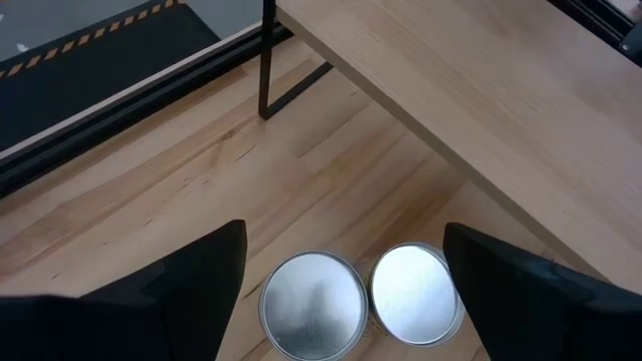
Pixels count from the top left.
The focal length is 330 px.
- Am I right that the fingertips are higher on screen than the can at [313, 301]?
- Yes
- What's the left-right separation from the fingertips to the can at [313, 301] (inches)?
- 0.6 inches left
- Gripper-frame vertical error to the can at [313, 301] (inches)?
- 3.4 inches down
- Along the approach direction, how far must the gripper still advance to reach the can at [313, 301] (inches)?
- About 2.8 inches
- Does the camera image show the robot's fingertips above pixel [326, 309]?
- Yes
